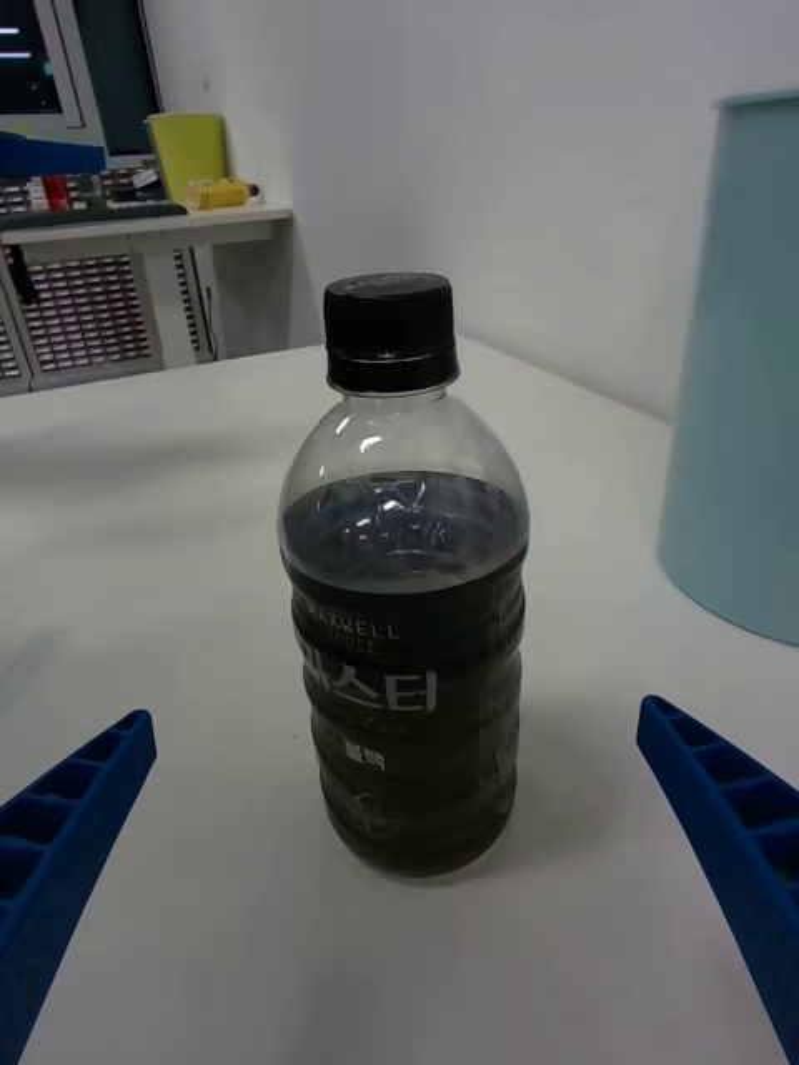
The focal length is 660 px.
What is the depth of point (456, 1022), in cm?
18.0
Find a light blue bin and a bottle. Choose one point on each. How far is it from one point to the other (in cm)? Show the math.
Light blue bin: at (749, 366), depth ≈ 27.2 cm
Bottle: at (405, 634), depth ≈ 16.1 cm
Offset in the image plane ≈ 17.5 cm
Depth offset = 27.2 - 16.1 = 11.1 cm
Total distance = sqrt(offset in the image plane^2 + depth offset^2) = sqrt(17.5^2 + 11.1^2) = 20.7 cm
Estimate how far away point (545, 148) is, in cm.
61.4
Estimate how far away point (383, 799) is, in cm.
19.5
